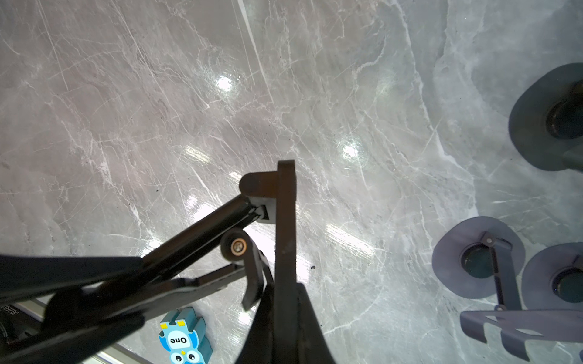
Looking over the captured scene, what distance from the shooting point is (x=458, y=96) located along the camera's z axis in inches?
7.50

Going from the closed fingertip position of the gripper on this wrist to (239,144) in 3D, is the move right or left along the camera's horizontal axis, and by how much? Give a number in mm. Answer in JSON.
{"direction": "left", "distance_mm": 51}

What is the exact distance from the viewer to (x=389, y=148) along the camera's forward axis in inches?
8.10

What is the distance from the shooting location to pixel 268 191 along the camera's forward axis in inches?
3.78

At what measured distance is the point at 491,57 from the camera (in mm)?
182

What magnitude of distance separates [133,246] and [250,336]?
27.1 cm

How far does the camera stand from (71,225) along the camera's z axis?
0.267 m

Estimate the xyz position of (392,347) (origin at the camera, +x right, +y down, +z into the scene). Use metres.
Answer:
(0.129, 0.191, 0.245)

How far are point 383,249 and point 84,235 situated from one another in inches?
14.70

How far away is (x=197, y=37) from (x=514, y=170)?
33.4cm

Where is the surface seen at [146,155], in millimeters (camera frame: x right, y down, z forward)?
(-160, -24, 237)

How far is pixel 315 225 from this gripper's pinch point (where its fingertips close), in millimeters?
138

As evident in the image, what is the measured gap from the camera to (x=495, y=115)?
19.0 cm

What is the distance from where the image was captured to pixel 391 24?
0.186 metres

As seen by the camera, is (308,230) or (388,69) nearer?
(388,69)

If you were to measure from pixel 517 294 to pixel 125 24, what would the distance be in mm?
443

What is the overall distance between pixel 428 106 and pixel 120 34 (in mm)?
322

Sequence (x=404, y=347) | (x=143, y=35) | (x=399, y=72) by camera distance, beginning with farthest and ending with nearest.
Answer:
(x=404, y=347)
(x=143, y=35)
(x=399, y=72)

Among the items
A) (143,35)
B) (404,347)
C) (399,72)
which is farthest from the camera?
(404,347)

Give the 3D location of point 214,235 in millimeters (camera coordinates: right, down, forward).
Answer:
(-36, 28, 104)

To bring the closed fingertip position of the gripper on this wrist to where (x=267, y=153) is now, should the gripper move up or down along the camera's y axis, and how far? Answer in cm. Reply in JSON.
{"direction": "up", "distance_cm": 7.4}

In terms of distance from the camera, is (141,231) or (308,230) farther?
(141,231)

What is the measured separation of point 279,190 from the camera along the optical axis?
0.085m

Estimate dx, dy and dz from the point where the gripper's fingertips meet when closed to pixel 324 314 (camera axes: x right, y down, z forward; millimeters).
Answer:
(47, 104, 152)

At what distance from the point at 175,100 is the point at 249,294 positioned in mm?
215

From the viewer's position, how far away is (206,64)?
211mm
